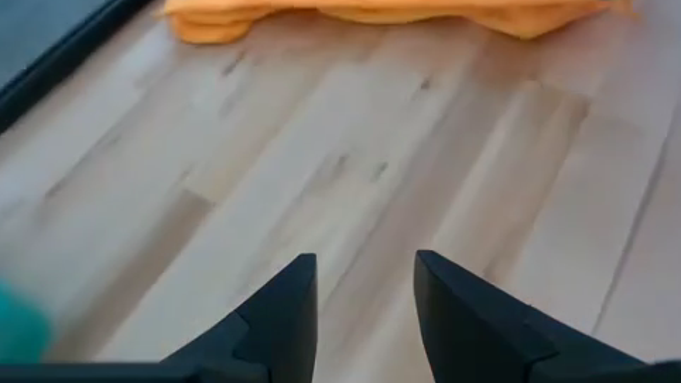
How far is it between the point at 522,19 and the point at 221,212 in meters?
0.243

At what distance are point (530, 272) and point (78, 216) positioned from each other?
11.57 inches

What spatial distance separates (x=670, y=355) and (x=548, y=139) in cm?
13.3

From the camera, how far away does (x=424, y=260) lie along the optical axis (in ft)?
0.326

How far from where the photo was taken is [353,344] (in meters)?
0.238

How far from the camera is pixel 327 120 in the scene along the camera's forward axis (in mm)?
326

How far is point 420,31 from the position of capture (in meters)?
0.363

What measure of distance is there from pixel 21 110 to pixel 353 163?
0.302 meters

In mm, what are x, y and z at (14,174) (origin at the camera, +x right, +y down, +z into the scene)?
(-257, -13, 347)

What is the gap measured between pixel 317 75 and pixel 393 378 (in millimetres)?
227

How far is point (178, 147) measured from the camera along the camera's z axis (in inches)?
13.18

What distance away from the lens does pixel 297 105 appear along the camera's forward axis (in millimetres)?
340

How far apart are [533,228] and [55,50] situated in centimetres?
42.2

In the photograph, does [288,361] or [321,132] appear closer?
[288,361]

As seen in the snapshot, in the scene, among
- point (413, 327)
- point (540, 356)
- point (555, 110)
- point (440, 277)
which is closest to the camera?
point (540, 356)

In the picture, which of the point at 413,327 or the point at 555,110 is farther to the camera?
the point at 555,110

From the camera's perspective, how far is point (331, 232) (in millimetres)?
276

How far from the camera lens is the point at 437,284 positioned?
88 mm

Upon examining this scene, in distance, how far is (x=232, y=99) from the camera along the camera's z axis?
1.161 ft

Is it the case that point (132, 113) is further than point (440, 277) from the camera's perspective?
Yes

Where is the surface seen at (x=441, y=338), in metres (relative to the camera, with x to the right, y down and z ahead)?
(0.019, 0.028, 0.088)

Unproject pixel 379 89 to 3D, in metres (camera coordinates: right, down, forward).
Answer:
(0.028, -0.074, 0.335)

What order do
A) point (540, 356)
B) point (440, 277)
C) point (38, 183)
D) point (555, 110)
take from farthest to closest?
point (38, 183) > point (555, 110) > point (440, 277) > point (540, 356)
